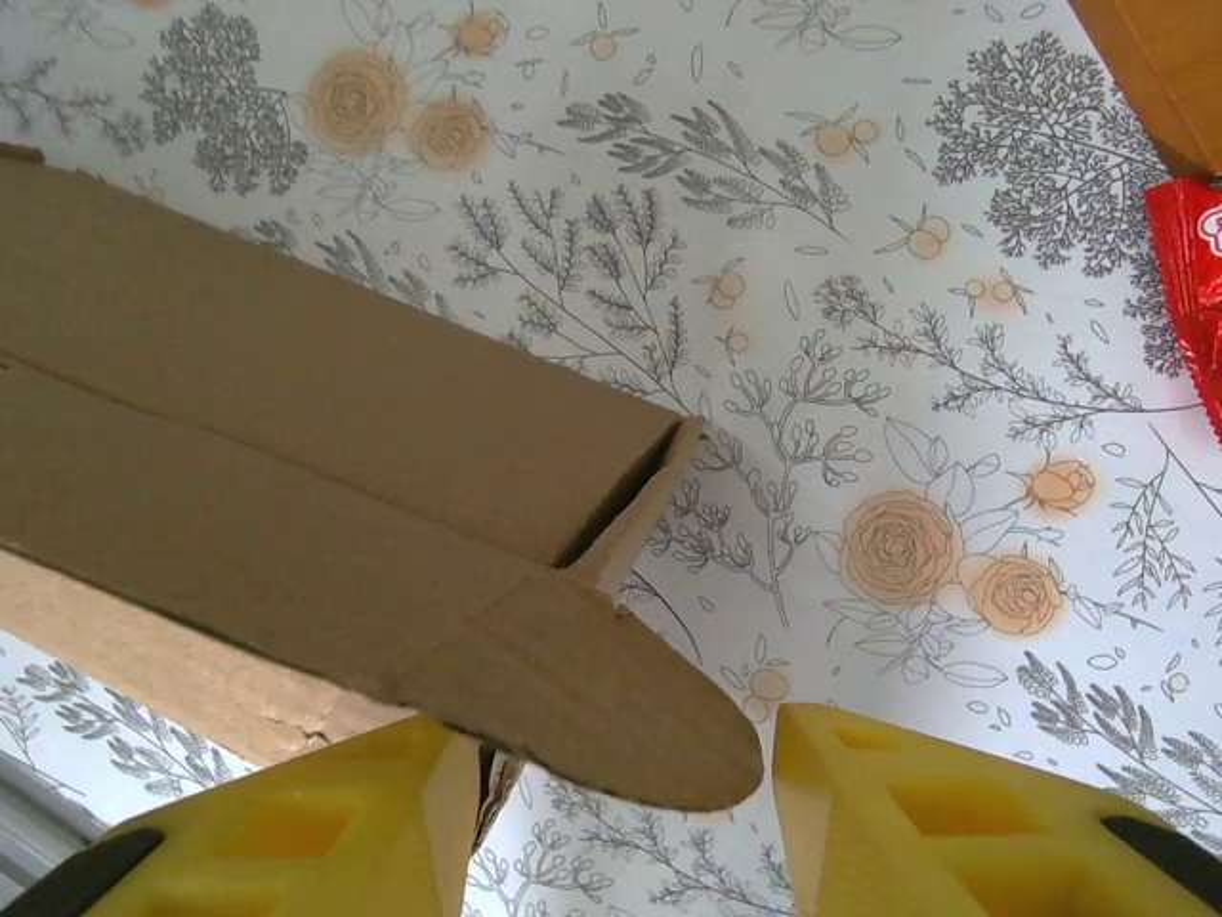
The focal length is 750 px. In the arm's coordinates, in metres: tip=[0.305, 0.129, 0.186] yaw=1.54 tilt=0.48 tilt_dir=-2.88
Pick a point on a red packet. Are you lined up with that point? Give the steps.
Red packet: at (1186, 209)
Where the gripper would land: (692, 566)
Gap right in the image ≈ 0.155 m
Gap up in the image ≈ 0.112 m
Image right, in the arm's axes = (cos(yaw), sin(yaw)) = (cos(1.54), sin(1.54)) = (0.031, 1.000)
Image up, in the arm's axes = (-sin(yaw), cos(yaw)) = (-1.000, 0.031)
Move = gap right × image right + gap up × image up = 0.155 × (0.031, 1.000) + 0.112 × (-1.000, 0.031) = (-0.107, 0.158) m
Goal = tip + move = (0.305, 0.129) + (-0.107, 0.158) = (0.198, 0.287) m
Distance to move = √((-0.107)² + 0.158²) = 0.191 m
Lined up (within 0.02 m)? 0.191 ≥ 0.02, so no
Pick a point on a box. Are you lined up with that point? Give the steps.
Box: at (1159, 48)
Where the gripper would land: (692, 566)
Gap right in the image ≈ 0.145 m
Gap up in the image ≈ 0.160 m
Image right, in the arm's axes = (cos(yaw), sin(yaw)) = (cos(1.54), sin(1.54)) = (0.031, 1.000)
Image up, in the arm's axes = (-sin(yaw), cos(yaw)) = (-1.000, 0.031)
Move = gap right × image right + gap up × image up = 0.145 × (0.031, 1.000) + 0.160 × (-1.000, 0.031) = (-0.156, 0.150) m
Goal = tip + move = (0.305, 0.129) + (-0.156, 0.150) = (0.149, 0.279) m
Distance to move = √((-0.156)² + 0.150²) = 0.216 m
Lined up (within 0.02 m)? 0.216 ≥ 0.02, so no
